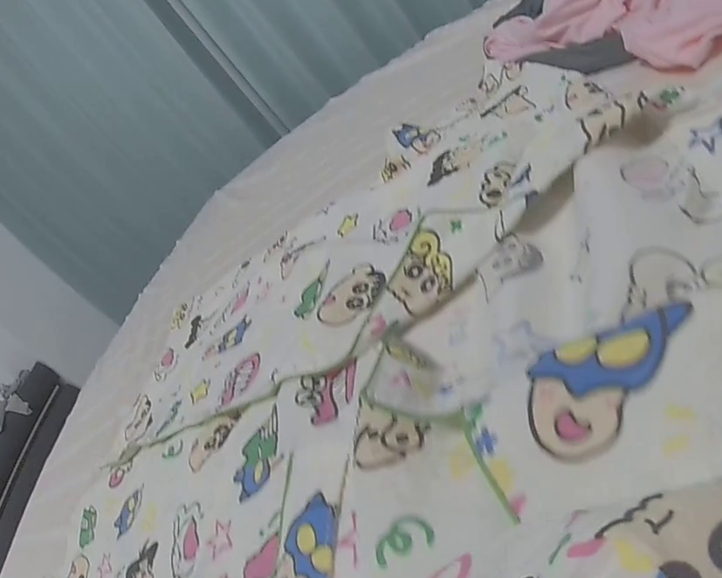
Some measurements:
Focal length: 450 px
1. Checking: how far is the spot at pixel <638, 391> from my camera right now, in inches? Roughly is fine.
4 inches
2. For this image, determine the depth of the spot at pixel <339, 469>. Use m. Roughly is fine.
0.19 metres
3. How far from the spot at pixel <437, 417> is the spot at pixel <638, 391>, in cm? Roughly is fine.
8 centimetres
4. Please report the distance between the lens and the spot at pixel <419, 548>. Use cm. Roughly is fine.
13 centimetres
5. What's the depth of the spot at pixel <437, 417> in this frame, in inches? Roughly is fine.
6 inches
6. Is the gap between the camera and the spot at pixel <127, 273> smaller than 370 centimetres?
Yes
